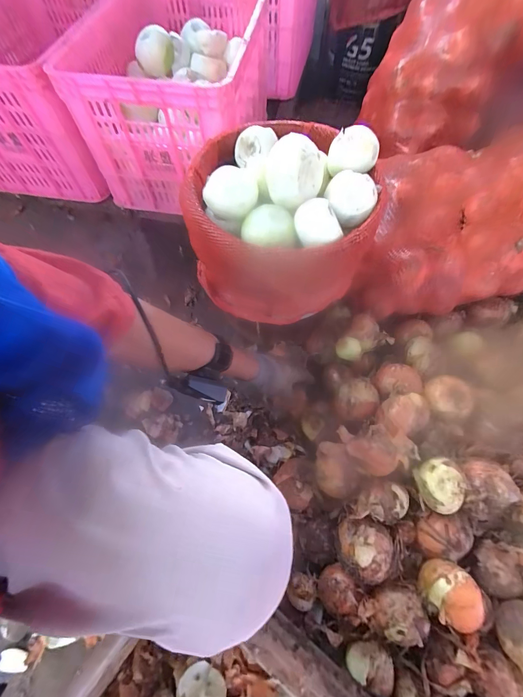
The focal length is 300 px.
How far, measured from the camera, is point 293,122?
21.26 inches

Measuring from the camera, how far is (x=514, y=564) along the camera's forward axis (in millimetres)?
479

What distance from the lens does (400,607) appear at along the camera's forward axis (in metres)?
0.446

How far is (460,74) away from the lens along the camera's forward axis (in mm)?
764

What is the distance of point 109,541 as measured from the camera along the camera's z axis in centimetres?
19.5

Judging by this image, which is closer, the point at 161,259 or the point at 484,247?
the point at 484,247

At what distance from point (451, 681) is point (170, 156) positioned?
1.034 metres

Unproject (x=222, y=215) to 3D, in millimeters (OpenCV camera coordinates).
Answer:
(-60, -206, 468)

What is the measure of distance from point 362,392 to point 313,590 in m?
0.351

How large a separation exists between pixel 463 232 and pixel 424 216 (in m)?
0.089

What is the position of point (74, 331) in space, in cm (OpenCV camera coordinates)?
(-14.2, -1.3, 23.0)

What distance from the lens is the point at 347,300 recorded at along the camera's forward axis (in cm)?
72.3

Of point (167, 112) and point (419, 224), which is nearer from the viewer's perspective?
point (167, 112)

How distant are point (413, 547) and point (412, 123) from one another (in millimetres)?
985

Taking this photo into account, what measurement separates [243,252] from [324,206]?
131 mm

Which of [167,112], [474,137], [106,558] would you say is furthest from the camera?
[474,137]

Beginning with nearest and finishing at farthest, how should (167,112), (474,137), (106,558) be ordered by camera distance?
(106,558), (167,112), (474,137)

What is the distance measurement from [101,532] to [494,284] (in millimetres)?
791

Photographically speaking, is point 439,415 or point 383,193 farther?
point 439,415

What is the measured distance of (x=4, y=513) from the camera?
8.81 inches

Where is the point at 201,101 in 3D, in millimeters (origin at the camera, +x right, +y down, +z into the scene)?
(-111, -453, 555)

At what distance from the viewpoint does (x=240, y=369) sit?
491 millimetres

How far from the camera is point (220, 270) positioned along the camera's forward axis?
52.5 cm
